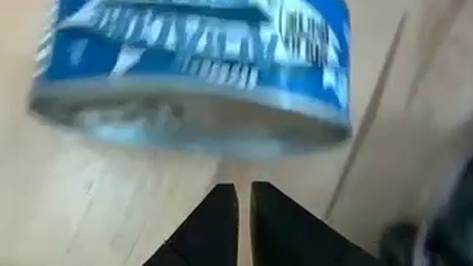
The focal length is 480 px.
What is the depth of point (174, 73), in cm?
9.2
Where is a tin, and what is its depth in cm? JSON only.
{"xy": [196, 48], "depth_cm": 9.3}
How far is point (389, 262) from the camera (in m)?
0.148
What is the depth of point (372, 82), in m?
0.184
